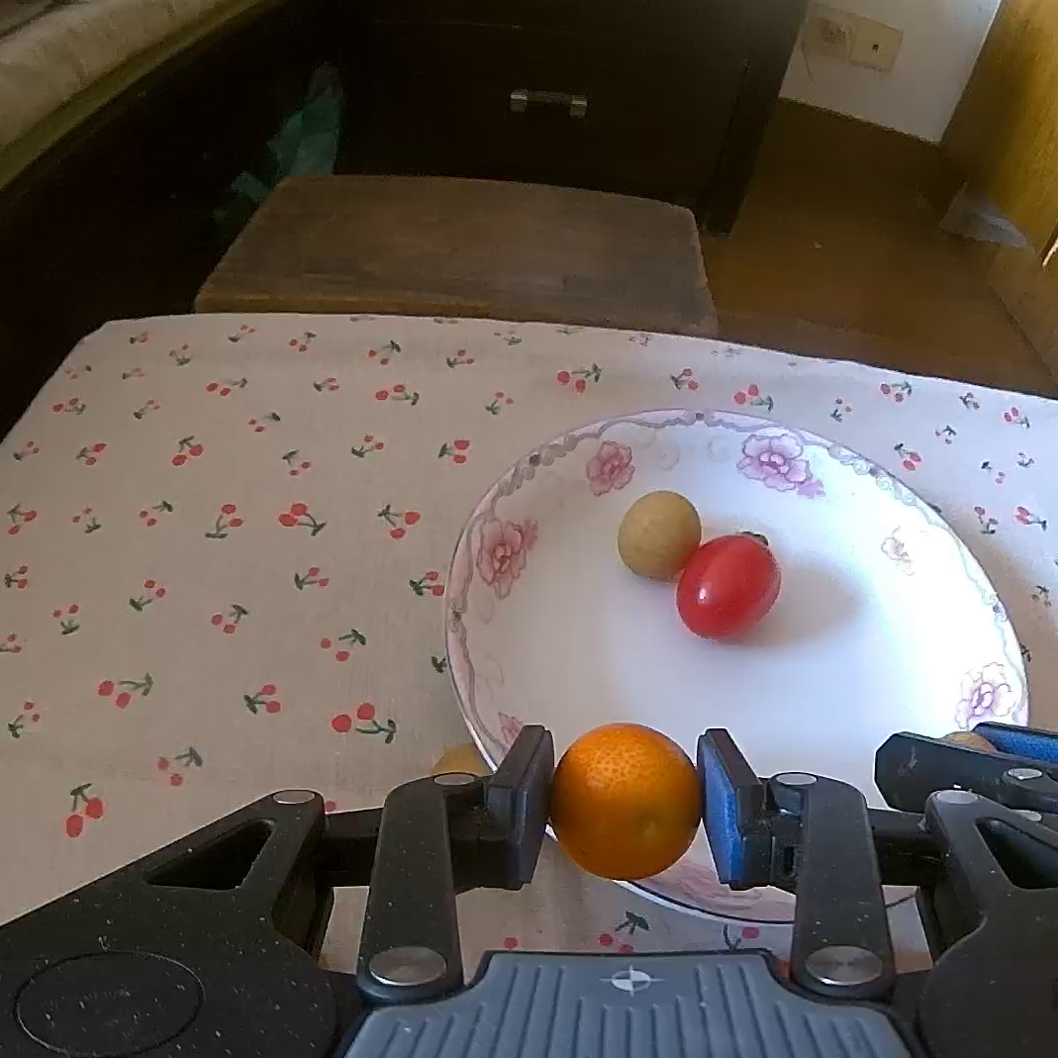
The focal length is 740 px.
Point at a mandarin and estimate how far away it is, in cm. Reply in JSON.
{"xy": [624, 794], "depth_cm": 13.3}
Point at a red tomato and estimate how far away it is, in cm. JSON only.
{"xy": [728, 583], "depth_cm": 22.7}
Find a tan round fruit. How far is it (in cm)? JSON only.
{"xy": [657, 534], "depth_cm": 24.0}
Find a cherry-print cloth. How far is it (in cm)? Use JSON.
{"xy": [178, 606], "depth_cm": 21.5}
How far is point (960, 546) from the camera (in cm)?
25.1
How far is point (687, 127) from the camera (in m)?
0.80
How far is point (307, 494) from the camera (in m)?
0.26
